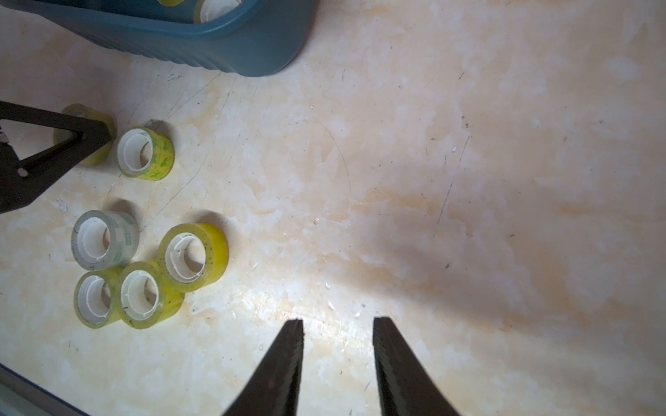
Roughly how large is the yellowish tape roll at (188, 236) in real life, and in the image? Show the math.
Physical size ≈ 4.7 cm
Opposite edges: (181, 224), (206, 285)
Size in pixels = √((206 - 181)² + (285 - 224)²) = 66 px
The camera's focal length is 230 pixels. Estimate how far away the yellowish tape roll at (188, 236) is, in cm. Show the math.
Depth = focal length × physical size / size in pixels = 230 × 4.7 / 66 = 16.4 cm
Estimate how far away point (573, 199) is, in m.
0.148
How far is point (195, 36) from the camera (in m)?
0.127
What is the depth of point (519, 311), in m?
0.149
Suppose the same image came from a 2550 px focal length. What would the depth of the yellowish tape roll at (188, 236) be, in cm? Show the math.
Depth = focal length × physical size / size in pixels = 2550 × 4.7 / 66 = 181.6 cm
